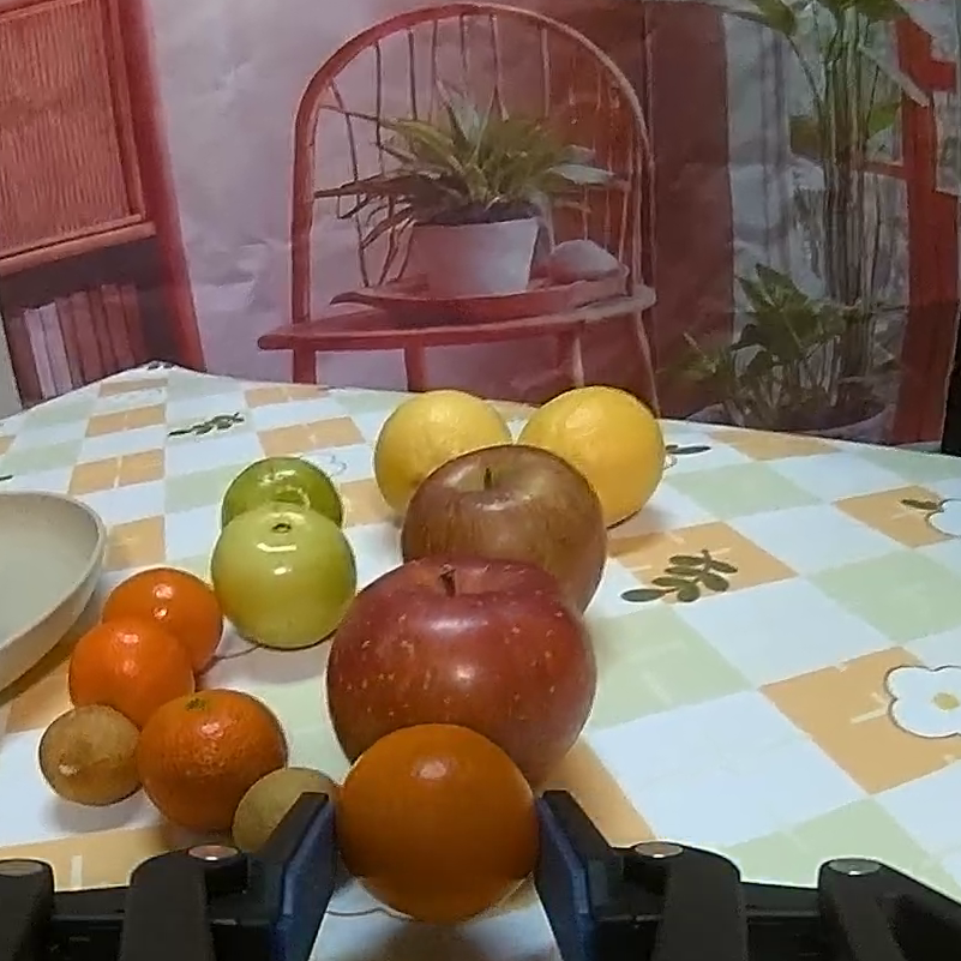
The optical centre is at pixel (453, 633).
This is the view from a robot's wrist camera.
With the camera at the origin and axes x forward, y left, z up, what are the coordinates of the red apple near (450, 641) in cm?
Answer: 18.5, -0.5, -1.1
